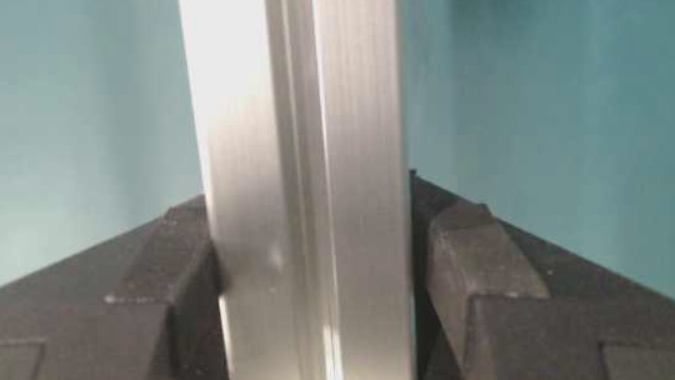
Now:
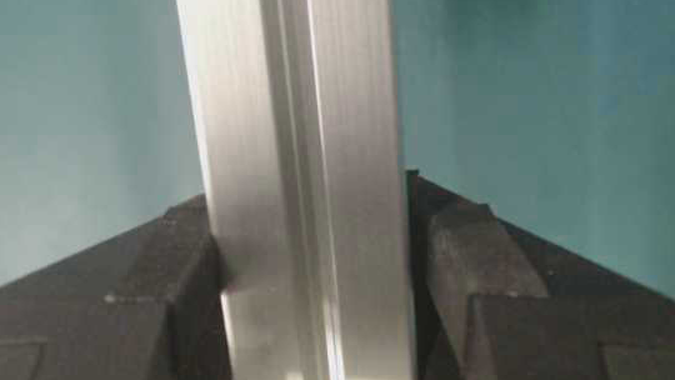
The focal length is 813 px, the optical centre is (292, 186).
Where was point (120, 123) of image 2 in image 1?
[118, 127]
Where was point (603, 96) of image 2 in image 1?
[571, 120]
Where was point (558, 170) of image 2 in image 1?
[528, 187]
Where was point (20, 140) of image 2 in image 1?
[22, 140]
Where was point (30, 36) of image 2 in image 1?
[37, 42]
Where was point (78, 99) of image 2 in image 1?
[79, 103]
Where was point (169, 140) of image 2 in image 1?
[164, 145]
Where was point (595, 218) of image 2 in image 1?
[562, 234]
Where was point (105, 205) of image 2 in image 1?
[100, 205]
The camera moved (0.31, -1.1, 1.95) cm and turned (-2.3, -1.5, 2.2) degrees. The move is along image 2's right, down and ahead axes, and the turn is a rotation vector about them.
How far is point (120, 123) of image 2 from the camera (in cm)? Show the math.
In image 1: (118, 127)
Lens distortion: small
Without the rotation = (118, 127) rotated by (2.3, 1.5, -2.2) degrees = (137, 101)
Disparity in y = 101 - 123 = -22 px
Pixels from centre = 101 - 186 = -85 px
Depth = (focal length × move down - pixels from centre × move ahead) / disparity = (813 × (-1.1) - (-85) × 1.95) / (-22) = (-894.3 - (-165.75)) / (-22) = -728.55 / (-22) = 33.1 cm
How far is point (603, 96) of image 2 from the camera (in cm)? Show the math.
In image 1: (571, 120)
Lens distortion: small
Without the rotation = (571, 120) rotated by (2.3, 1.5, -2.2) degrees = (593, 75)
Disparity in y = 75 - 96 = -21 px
Pixels from centre = 75 - 186 = -111 px
Depth = (focal length × move down - pixels from centre × move ahead) / disparity = (813 × (-1.1) - (-111) × 1.95) / (-21) = (-894.3 - (-216.45)) / (-21) = -677.85 / (-21) = 32.3 cm
